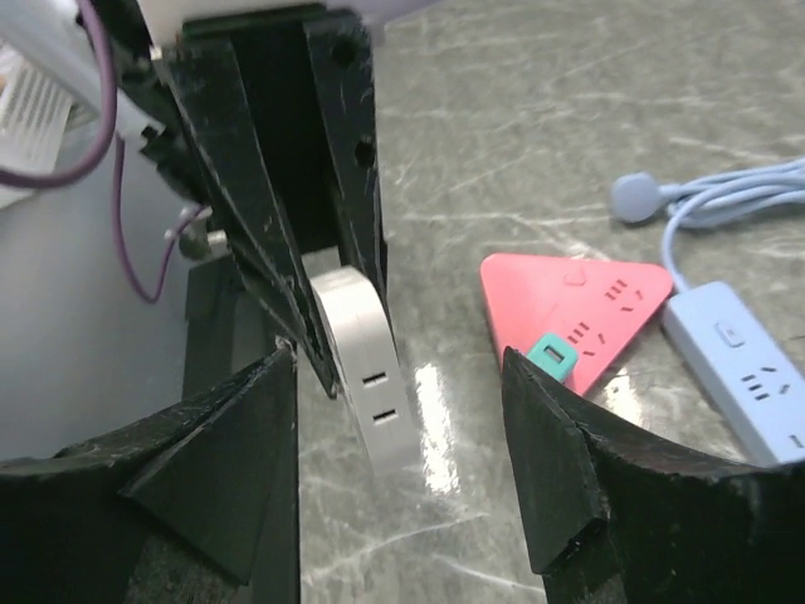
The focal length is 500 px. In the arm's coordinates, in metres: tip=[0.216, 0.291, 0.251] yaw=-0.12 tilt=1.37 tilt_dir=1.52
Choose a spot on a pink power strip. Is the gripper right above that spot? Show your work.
Pink power strip: pixel (594, 302)
Spot straight below the gripper: (394, 360)
Offset right in the image ≈ 0.074 m
Offset up in the image ≈ 0.109 m
Image right, in the arm's axes = (cos(yaw), sin(yaw)) = (cos(-0.12), sin(-0.12)) = (0.993, -0.120)
Image up, in the arm's axes = (-sin(yaw), cos(yaw)) = (0.120, 0.993)
Move = offset right × image right + offset up × image up = 0.074 × (0.993, -0.120) + 0.109 × (0.120, 0.993) = (0.087, 0.099) m
Target = tip + move = (0.216, 0.291) + (0.087, 0.099) = (0.303, 0.390) m
Distance to move = √(0.087² + 0.099²) = 0.132 m
Lined up (within 0.02 m)? 0.132 ≥ 0.02, so no
